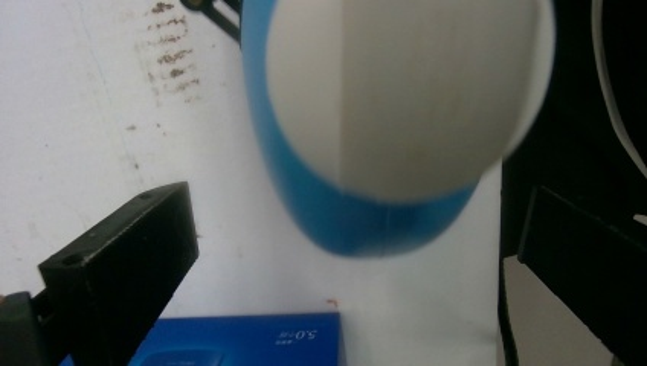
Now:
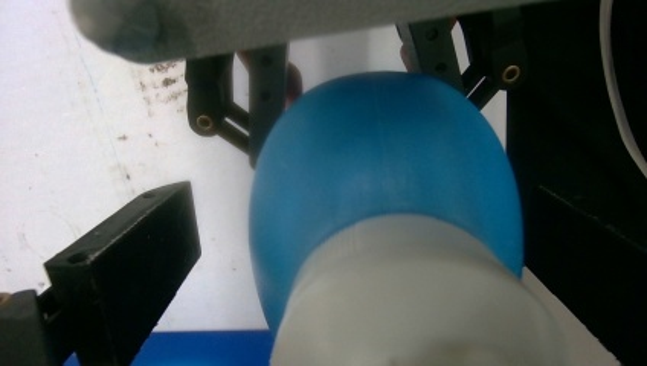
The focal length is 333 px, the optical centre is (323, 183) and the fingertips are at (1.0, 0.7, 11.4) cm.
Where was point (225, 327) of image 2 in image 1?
[231, 312]
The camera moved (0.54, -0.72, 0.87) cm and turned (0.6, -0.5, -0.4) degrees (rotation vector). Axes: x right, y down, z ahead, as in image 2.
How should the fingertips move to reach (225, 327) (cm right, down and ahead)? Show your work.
In image 1: (231, 312)
Lens distortion: small
With the camera's turn undone = (231, 312) rotated by (-0.6, 0.5, 0.4) degrees = (233, 315)
Shift in y = 315 - 327 = -12 px
Pixels from centre = 315 - 183 = 132 px
Depth = (focal length · move down - pixels from centre · move ahead) / shift = (333 · (-0.72) - 132 · 0.87) / (-12) = (-239.76 - 114.84) / (-12) = -354.6 / (-12) = 29.6 cm
Right of the camera ≈ -8.9 cm
Down from the camera ≈ 12.9 cm
From the fingertips = (right, down, depth) - fingertips = (-8.9, 12.9, 29.6) - (1.0, 0.7, 11.4) = (-9.9, 12.2, 18.2) cm
Would closing now pinch that exact spot? no
